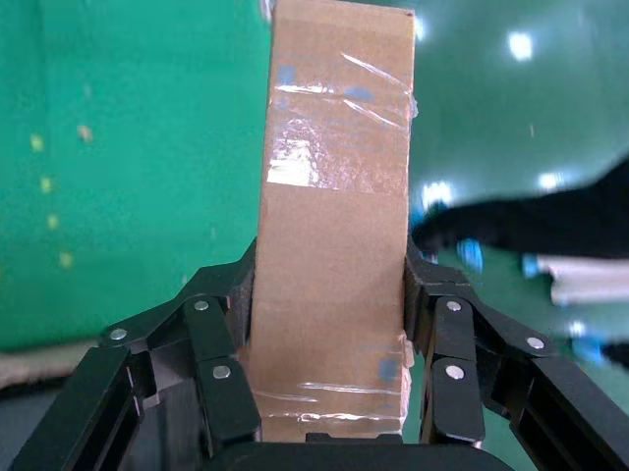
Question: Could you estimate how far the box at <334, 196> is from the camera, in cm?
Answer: 14 cm.

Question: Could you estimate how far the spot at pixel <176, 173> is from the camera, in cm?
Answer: 63 cm.

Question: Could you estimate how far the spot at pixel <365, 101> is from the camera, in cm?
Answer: 15 cm.

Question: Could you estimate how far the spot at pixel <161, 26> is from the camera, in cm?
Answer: 65 cm.

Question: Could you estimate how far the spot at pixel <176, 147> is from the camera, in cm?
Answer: 64 cm.

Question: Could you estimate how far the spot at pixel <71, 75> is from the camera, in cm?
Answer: 59 cm.

